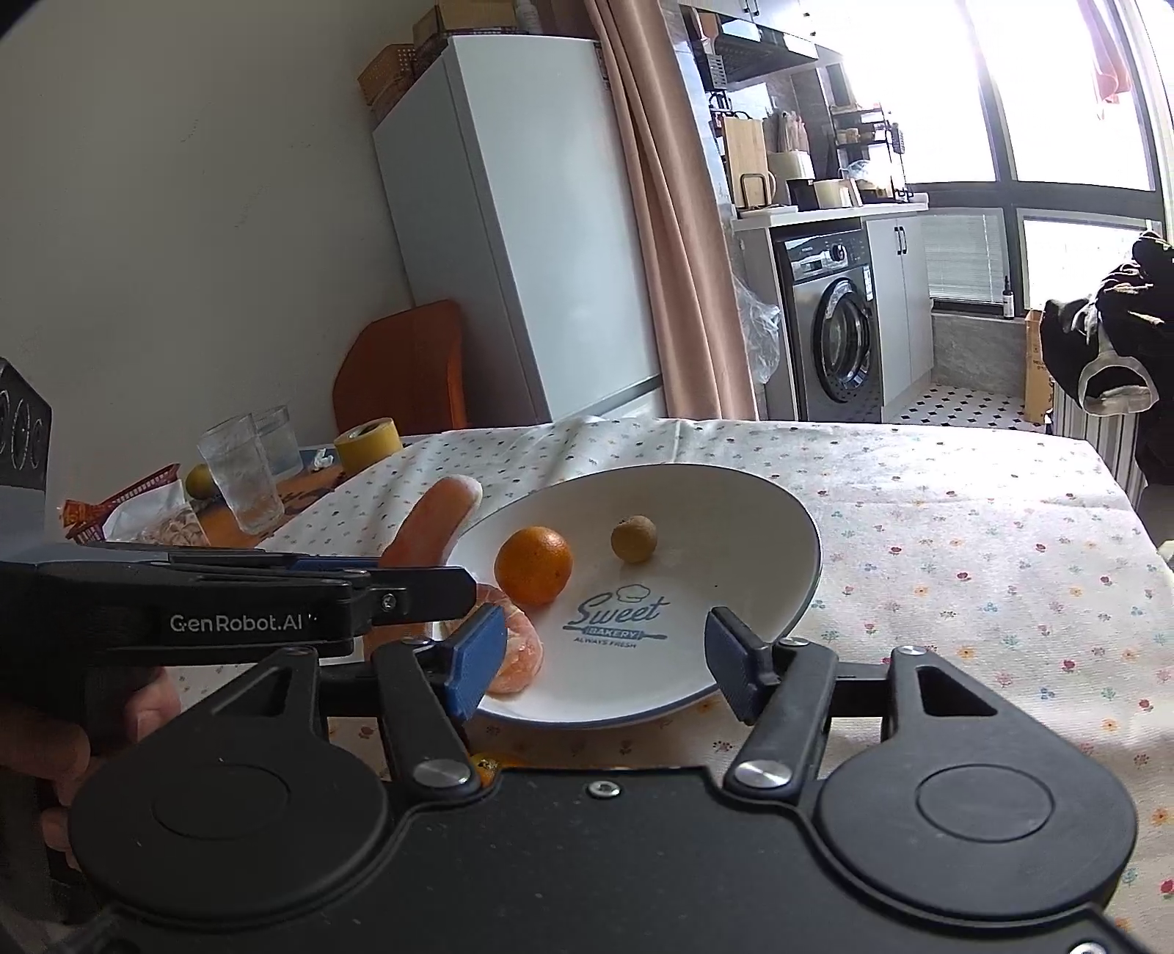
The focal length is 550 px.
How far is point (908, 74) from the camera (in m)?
1.77
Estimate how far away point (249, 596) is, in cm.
10.8
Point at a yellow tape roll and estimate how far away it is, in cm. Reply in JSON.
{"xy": [367, 445], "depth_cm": 59.8}
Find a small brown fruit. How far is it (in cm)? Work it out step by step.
Position in the image: (633, 540)
Opposite edges: (633, 516), (633, 565)
Size in pixels = 565 − 516 = 49 px
Actual size ≈ 2.8 cm
Distance = focal length × actual size ÷ size in pixels = 550 × 2.8 ÷ 49 = 31.4 cm
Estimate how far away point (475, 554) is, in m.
0.32
